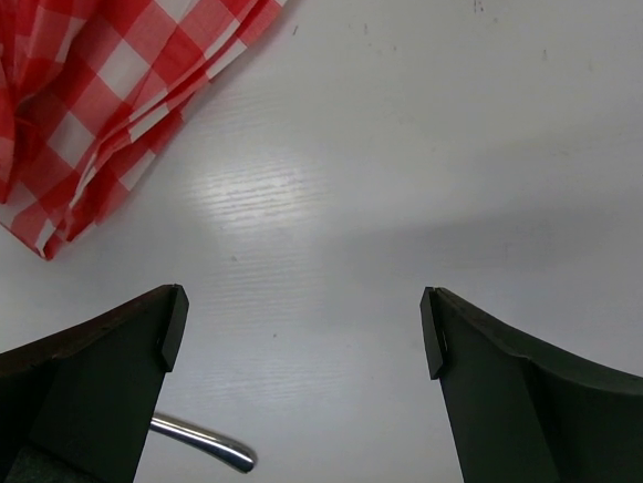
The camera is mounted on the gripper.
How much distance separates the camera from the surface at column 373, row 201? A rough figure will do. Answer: 29 centimeters.
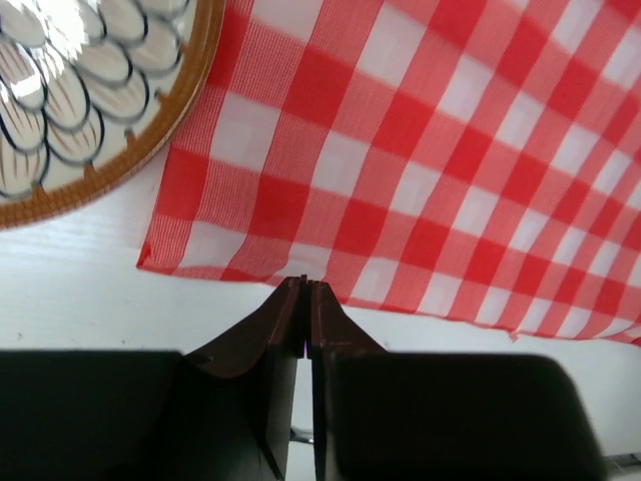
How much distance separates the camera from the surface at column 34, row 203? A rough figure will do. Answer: 16 centimeters.
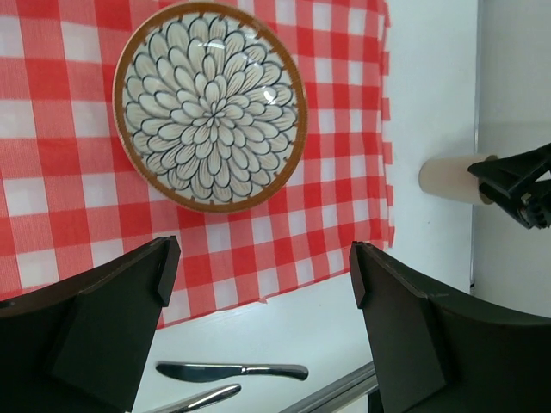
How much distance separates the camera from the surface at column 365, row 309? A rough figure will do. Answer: 13 centimeters.
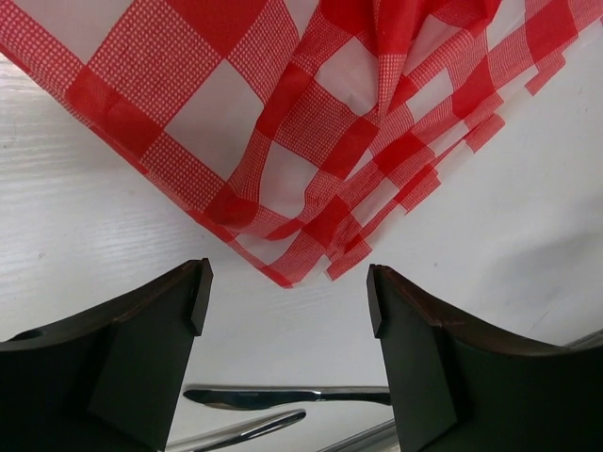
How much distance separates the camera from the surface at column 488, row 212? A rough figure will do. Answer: 31 centimeters.
